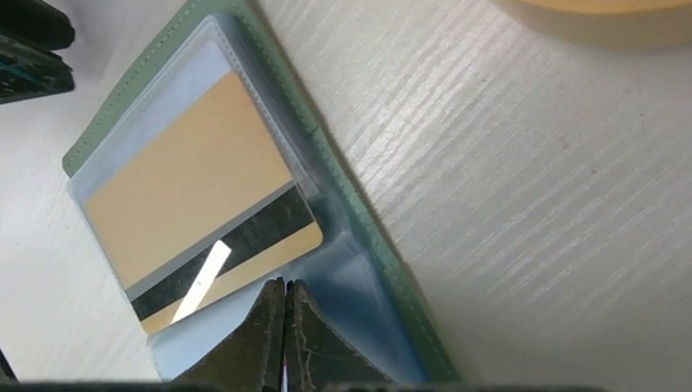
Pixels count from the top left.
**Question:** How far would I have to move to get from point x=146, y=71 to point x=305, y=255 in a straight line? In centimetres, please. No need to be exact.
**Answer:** 8

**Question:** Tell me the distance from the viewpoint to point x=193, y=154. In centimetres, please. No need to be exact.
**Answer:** 15

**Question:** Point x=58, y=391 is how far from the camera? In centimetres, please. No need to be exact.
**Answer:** 3

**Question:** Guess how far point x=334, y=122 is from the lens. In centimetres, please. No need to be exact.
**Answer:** 15

